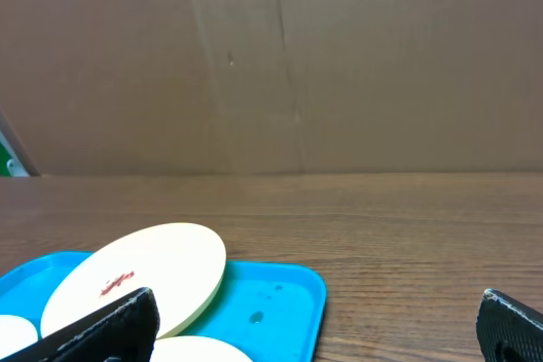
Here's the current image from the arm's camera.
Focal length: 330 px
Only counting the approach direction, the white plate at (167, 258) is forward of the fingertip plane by 25.9 cm.
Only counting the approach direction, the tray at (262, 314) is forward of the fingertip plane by 17.5 cm.
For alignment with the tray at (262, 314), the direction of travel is left.
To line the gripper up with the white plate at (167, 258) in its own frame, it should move 18.4 cm to the left and 18.1 cm down.
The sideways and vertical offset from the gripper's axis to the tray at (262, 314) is 5.4 cm to the left and 18.4 cm down.
